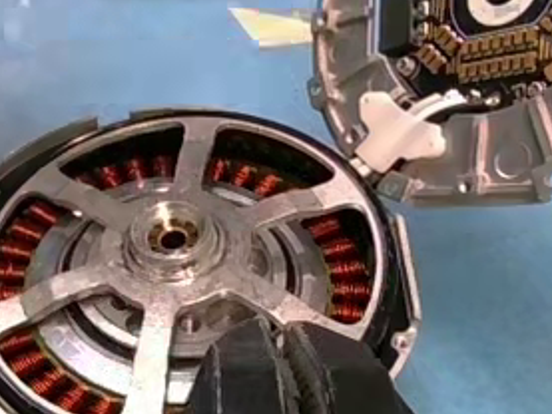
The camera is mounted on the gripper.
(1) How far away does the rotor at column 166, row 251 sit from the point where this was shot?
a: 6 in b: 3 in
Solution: a: 6 in
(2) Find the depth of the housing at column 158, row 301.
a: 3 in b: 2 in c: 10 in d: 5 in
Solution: d: 5 in
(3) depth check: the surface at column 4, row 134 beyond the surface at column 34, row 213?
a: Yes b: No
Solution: a: Yes
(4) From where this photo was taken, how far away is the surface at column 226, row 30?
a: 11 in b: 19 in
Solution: a: 11 in
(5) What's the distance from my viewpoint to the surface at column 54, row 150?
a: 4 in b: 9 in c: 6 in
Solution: c: 6 in
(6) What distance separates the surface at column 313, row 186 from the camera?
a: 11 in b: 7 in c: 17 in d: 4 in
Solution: b: 7 in
